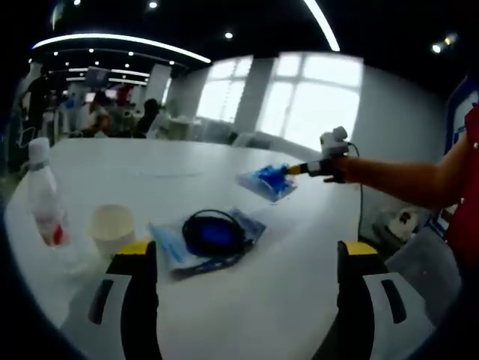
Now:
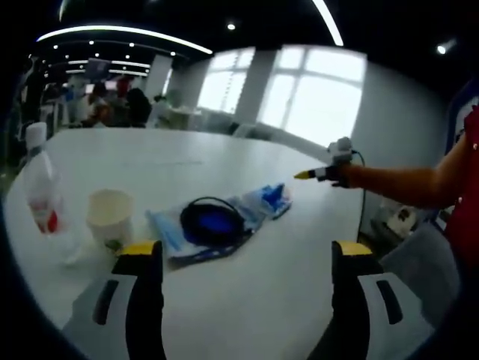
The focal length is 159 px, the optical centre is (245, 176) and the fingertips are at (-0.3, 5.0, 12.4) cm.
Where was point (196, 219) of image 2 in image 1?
[198, 231]
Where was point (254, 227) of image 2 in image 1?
[254, 238]
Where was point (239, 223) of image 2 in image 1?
[240, 235]
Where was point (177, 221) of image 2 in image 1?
[179, 234]
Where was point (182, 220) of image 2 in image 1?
[185, 232]
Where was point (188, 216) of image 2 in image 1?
[190, 228]
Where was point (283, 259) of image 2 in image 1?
[284, 268]
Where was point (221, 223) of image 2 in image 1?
[223, 234]
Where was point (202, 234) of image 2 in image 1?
[204, 246]
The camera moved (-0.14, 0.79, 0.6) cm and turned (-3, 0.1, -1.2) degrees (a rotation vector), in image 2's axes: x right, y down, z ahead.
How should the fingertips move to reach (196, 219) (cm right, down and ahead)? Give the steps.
In image 1: (198, 231)
Lens distortion: small
Without the rotation = (198, 231) rotated by (3, -0.1, 1.2) degrees = (197, 221)
Parallax in y = 221 − 219 = 2 px, too small to triangulate
Estimated depth ≈ 26.3 cm
Right of the camera ≈ -8.7 cm
Down from the camera ≈ 7.6 cm
From the fingertips = (right, down, depth) − fingertips = (-8.7, 7.6, 26.3) − (-0.3, 5.0, 12.4) = (-8.4, 2.6, 13.9) cm
Between the fingers? no
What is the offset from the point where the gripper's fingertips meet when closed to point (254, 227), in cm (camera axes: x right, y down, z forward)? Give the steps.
In image 1: (254, 238)
Lens distortion: small
Without the rotation = (254, 238) rotated by (3, -0.1, 1.2) degrees = (252, 229)
Parallax in x = 252 − 254 = -2 px, too small to triangulate
Estimated depth ≈ 30.7 cm
Right of the camera ≈ 1.6 cm
Down from the camera ≈ 10.3 cm
From the fingertips = (right, down, depth) − fingertips = (1.6, 10.3, 30.7) − (-0.3, 5.0, 12.4) = (1.9, 5.3, 18.3) cm
Between the fingers? no
